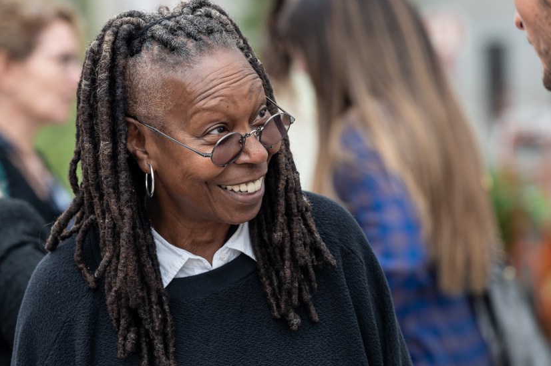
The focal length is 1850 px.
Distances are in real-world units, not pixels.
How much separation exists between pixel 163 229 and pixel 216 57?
1.72ft

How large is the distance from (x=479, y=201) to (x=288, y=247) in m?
2.57

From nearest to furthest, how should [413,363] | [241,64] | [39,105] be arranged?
[241,64] < [413,363] < [39,105]

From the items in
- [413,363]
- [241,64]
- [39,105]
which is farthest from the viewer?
[39,105]

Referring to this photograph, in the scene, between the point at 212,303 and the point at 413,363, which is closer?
the point at 212,303

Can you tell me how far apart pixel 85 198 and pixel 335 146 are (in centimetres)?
248

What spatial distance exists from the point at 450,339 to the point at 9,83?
3.09m

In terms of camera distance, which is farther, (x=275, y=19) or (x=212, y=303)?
(x=275, y=19)

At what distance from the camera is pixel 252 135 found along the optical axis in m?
4.04

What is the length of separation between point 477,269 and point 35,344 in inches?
106

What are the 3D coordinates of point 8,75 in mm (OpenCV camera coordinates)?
(-1250, -506, 8632)

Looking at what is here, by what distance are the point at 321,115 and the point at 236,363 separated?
119 inches

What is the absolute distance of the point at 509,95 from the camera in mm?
46423

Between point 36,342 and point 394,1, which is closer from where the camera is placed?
point 36,342

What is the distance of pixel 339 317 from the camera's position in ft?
13.9

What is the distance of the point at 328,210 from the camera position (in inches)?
176

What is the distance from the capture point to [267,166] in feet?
13.9

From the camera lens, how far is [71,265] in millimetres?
4239

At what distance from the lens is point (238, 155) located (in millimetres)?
4007

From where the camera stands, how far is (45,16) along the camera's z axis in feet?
28.9

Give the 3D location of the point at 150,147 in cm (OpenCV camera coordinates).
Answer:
(-28, -8, 415)

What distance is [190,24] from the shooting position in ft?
13.5

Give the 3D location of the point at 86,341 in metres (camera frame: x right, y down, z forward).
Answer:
(-0.41, 0.35, 4.05)
